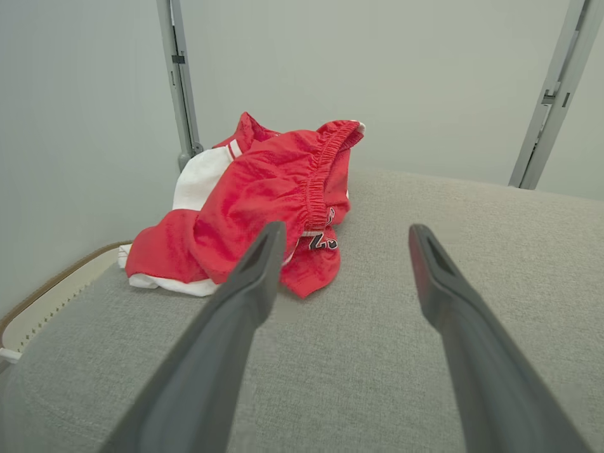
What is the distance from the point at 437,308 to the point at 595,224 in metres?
0.47

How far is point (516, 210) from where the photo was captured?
1.315 ft

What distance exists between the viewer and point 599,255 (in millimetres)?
311

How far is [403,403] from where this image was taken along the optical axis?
209 millimetres

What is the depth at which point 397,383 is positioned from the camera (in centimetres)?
21.9

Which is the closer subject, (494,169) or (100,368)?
(100,368)

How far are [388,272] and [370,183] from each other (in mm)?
212

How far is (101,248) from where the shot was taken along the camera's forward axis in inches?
28.06

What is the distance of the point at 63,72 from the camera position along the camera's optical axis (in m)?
0.56

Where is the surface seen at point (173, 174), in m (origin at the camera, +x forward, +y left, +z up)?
(0.909, 0.360, 0.149)

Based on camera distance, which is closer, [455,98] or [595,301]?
[595,301]

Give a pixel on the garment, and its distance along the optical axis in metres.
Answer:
(255,201), 0.309 metres

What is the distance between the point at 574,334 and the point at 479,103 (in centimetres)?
69.0

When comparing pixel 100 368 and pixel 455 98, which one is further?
pixel 455 98

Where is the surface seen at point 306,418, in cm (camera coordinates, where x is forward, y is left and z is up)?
(20.9, -0.3, -12.9)

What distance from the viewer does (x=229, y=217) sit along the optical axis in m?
0.31

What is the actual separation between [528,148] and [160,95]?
0.97m

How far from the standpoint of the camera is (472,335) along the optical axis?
64 mm
